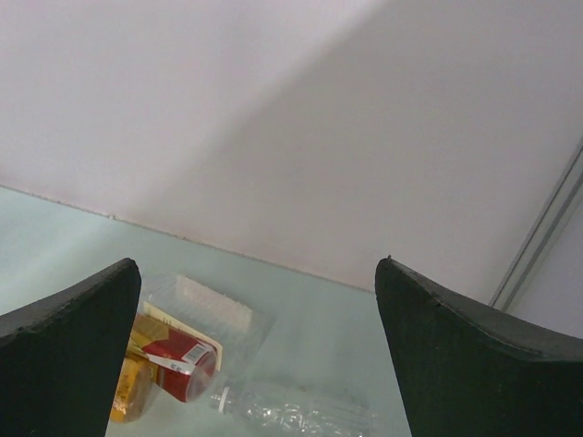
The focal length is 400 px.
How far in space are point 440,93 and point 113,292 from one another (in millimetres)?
636

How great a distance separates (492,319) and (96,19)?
80.6 cm

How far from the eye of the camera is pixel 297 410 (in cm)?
52.7

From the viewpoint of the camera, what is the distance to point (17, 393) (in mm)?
71

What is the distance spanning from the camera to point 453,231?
29.01 inches

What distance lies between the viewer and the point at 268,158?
0.739 meters

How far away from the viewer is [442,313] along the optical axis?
0.096 meters

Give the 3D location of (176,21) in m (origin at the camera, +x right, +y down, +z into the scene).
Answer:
(-0.198, -0.336, 0.663)

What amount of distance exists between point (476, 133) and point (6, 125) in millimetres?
929

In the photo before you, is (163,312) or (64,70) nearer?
(163,312)

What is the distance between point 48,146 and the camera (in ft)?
2.672

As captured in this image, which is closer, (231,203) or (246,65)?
(246,65)

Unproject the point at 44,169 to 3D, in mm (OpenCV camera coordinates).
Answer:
(-552, -110, 842)

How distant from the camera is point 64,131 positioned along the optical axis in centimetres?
79.3

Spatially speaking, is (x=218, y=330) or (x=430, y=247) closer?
(x=218, y=330)

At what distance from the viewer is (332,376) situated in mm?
593

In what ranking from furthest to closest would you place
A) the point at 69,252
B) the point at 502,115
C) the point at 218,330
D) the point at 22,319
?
1. the point at 69,252
2. the point at 502,115
3. the point at 218,330
4. the point at 22,319

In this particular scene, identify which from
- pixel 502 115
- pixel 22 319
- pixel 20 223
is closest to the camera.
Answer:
pixel 22 319

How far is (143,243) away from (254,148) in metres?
0.299

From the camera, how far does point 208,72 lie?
69.0 centimetres

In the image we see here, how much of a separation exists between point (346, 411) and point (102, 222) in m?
0.611

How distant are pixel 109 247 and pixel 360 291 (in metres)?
0.501

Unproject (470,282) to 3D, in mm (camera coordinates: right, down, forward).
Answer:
(334, 120, 773)
